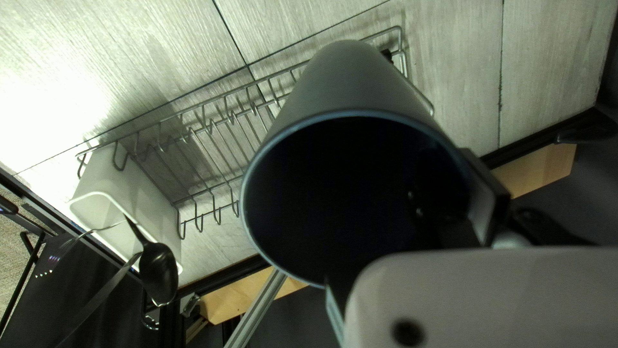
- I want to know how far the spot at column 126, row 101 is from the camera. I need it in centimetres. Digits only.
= 38.4
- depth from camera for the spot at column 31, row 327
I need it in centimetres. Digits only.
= 120.0
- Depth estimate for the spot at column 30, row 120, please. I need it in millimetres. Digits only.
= 372
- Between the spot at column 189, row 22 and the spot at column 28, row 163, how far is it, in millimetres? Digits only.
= 255
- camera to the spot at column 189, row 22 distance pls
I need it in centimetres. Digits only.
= 34.8
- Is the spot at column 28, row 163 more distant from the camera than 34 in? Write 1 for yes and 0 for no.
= 0
